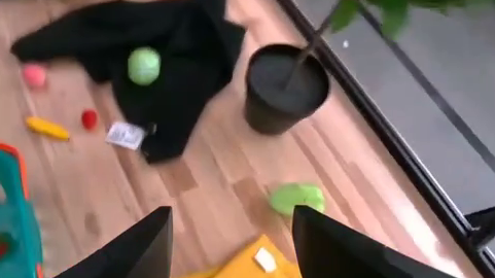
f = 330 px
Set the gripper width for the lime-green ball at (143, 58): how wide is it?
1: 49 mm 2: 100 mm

1: 49 mm

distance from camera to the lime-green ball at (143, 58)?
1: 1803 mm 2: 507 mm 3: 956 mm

2: 507 mm

